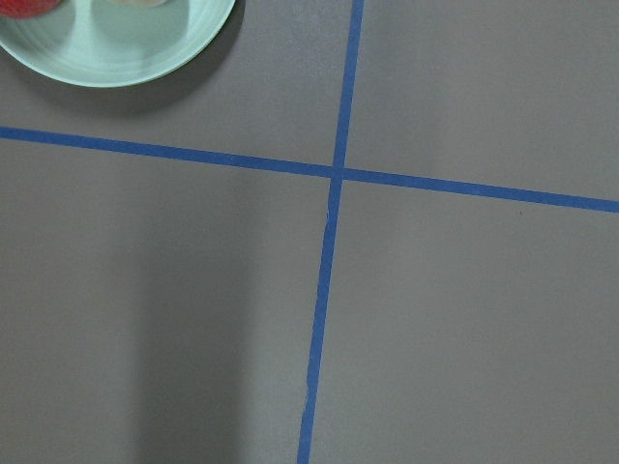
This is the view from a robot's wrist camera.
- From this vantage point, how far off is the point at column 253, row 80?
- approx. 39.5 centimeters
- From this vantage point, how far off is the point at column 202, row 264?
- approx. 38.6 centimeters
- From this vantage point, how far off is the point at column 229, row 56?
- approx. 39.5 centimeters
